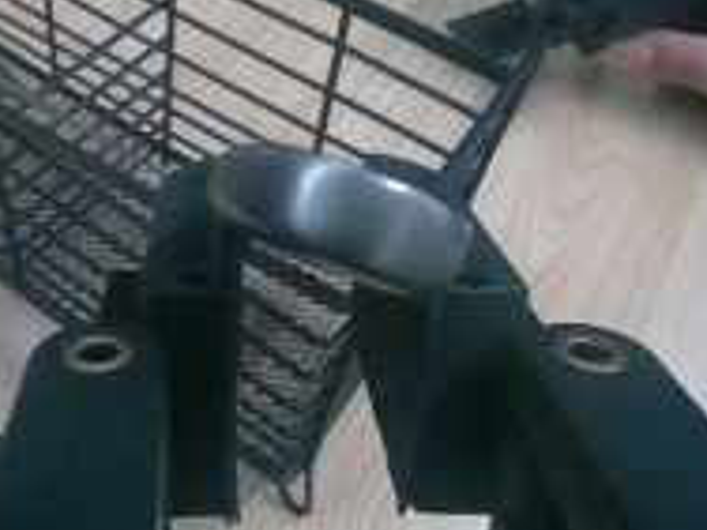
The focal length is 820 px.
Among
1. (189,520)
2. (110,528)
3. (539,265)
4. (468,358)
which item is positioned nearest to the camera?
(110,528)

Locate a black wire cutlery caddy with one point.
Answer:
(141, 31)

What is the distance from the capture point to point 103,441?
0.199 ft

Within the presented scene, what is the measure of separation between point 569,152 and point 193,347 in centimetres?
31.9

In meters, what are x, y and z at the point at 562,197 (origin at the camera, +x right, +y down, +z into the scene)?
(0.085, -0.029, 0.358)

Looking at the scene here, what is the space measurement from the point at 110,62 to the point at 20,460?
0.326 m

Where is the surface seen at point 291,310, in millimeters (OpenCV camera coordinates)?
(-23, 16, 296)

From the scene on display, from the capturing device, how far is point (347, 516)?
263 mm

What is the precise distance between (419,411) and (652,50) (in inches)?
12.85

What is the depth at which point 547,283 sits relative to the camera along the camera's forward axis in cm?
33.0

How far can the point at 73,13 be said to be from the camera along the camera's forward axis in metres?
0.369

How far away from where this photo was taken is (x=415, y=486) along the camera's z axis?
87 millimetres

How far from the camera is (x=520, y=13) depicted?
0.360 m

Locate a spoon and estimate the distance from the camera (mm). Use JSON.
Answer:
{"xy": [344, 219], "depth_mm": 68}

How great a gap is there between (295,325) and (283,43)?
0.555 ft

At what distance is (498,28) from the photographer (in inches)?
14.44

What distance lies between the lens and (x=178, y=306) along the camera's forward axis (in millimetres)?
76

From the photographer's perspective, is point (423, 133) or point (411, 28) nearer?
point (411, 28)

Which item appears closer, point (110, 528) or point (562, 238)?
point (110, 528)
